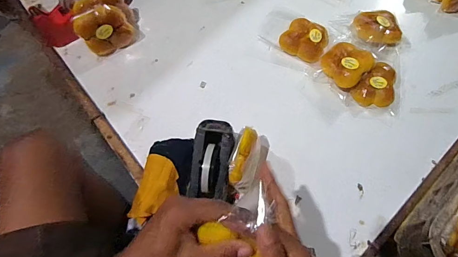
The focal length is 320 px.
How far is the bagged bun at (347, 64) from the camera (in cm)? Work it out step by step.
Edge pixels: (368, 51), (337, 86)
Real size ≈ 11.2 cm
Size in pixels = √((368 − 337)² + (86 − 51)²) = 47 px
Distance = focal length × real size ÷ size in pixels = 320 × 11.2 ÷ 47 = 76.3 cm
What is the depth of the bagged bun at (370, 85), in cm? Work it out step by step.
Edge pixels: (380, 62), (380, 108)
Real size ≈ 10.9 cm
Size in pixels = 108 − 62 = 46 px
Distance = focal length × real size ÷ size in pixels = 320 × 10.9 ÷ 46 = 75.8 cm
